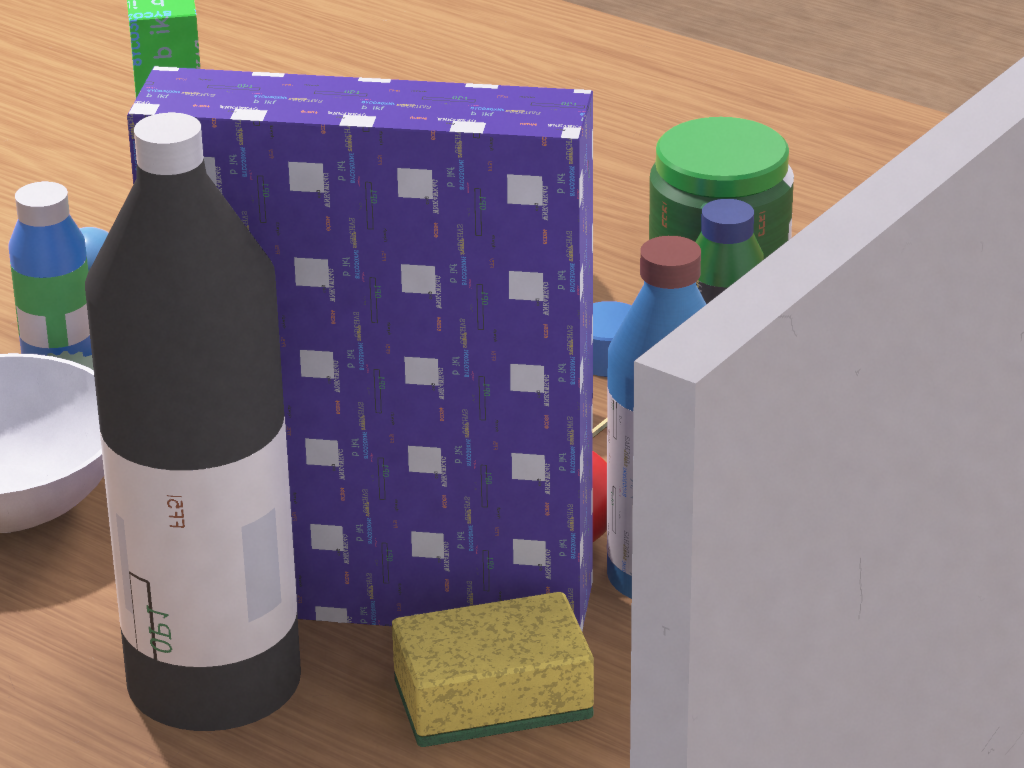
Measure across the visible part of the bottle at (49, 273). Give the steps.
Physical size ≈ 10.2 cm
Endpoints: (39, 182), (59, 354)
Size in pixels = sqrt((59 - 39)^2 + (354 - 182)^2) = 173 px
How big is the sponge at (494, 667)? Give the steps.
Physical size ≈ 9.9 cm
Endpoints: (396, 684), (590, 652)
Size in pixels = sqrt((590 - 396)^2 + (684 - 652)^2) = 197 px
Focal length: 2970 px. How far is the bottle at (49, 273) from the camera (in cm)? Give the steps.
Depth = focal length * physical size / size in pixels = 2970 * 10.2 / 173 = 175.1 cm
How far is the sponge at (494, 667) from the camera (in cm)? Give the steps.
Depth = focal length * physical size / size in pixels = 2970 * 9.9 / 197 = 149.3 cm
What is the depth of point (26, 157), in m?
1.976
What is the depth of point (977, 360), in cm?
96.2
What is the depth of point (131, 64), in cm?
209.1
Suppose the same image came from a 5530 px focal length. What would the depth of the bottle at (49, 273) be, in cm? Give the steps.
Depth = focal length * physical size / size in pixels = 5530 * 10.2 / 173 = 326.0 cm
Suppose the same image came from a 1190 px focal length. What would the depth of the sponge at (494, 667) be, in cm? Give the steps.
Depth = focal length * physical size / size in pixels = 1190 * 9.9 / 197 = 59.8 cm
